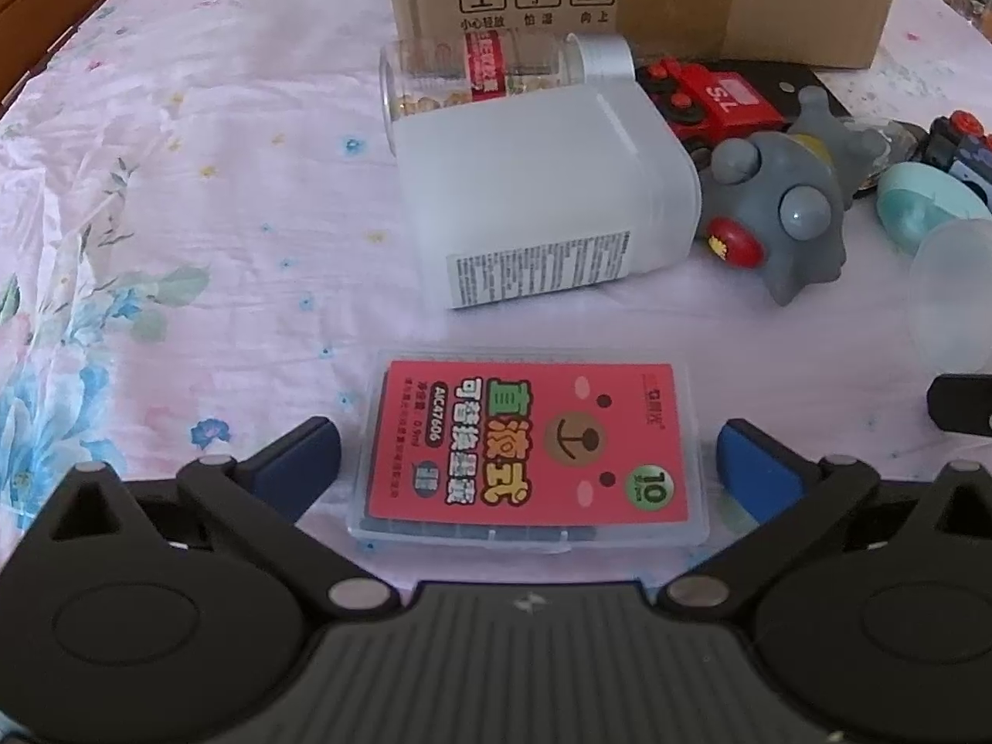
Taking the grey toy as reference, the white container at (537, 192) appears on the left side in the photo.
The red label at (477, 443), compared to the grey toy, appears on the left side in the image.
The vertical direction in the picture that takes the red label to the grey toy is up.
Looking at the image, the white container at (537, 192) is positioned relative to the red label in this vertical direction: up.
